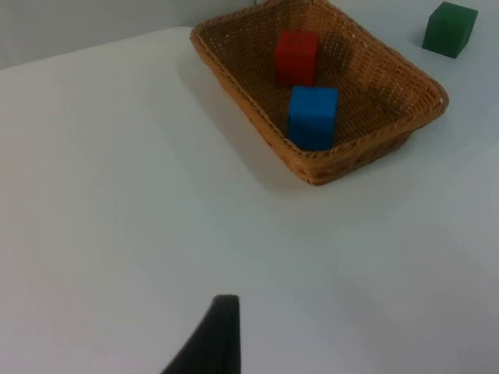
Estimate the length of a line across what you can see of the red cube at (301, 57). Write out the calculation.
Physical size ≈ 5.0 cm
Endpoints: (275, 56), (316, 59)
Size in the image = √((316 - 275)² + (59 - 56)²) = 41 px
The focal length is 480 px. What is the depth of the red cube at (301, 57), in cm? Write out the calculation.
Depth = focal length · physical size / size in the image = 480 · 5.0 / 41 = 58.5 cm
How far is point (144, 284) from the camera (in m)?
0.44
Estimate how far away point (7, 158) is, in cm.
55.4
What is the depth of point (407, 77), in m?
0.54
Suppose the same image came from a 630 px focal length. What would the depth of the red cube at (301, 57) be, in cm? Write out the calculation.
Depth = focal length · physical size / size in the image = 630 · 5.0 / 41 = 76.8 cm
